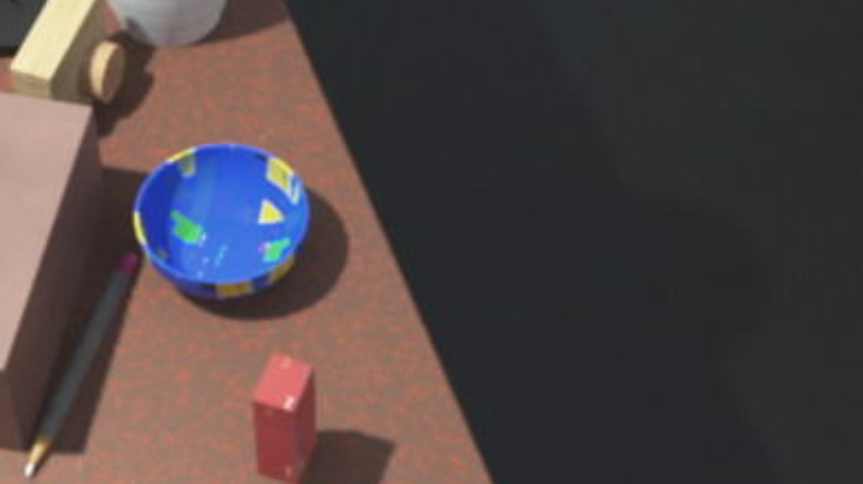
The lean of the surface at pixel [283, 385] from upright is 90°.
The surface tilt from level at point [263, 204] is 49°.
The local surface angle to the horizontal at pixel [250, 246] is 0°.
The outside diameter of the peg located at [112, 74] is 1.3 inches.
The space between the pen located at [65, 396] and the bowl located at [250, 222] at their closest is 0.4 inches.
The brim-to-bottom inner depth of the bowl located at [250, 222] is 1.5 inches.
